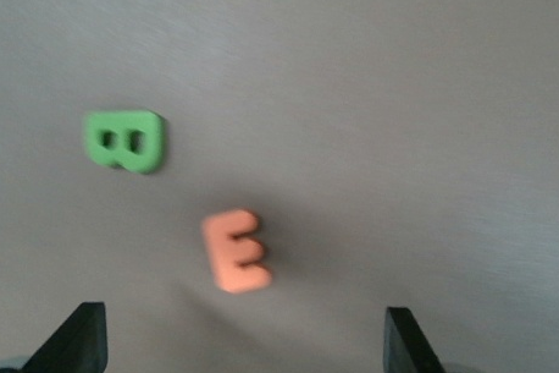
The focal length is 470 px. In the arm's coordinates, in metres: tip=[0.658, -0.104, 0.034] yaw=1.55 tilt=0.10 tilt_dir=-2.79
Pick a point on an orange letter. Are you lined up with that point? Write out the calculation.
Orange letter: pixel (236, 253)
Going straight down, the gripper lands at: (255, 295)
Error right in the picture ≈ -0.007 m
Error up in the picture ≈ 0.020 m
Picture right, in the arm's axes = (cos(yaw), sin(yaw)) = (cos(1.55), sin(1.55)) = (0.021, 1.000)
Picture up, in the arm's axes = (-sin(yaw), cos(yaw)) = (-1.000, 0.021)
Move = error right · picture right + error up · picture up = -0.007 · (0.021, 1.000) + 0.020 · (-1.000, 0.021) = (-0.020, -0.007) m
Target = tip + move = (0.658, -0.104) + (-0.020, -0.007) = (0.638, -0.111) m
Distance to move = √((-0.020)² + (-0.007)²) = 0.021 m
Lined up (within 0.02 m)? 0.021 ≥ 0.02, so no
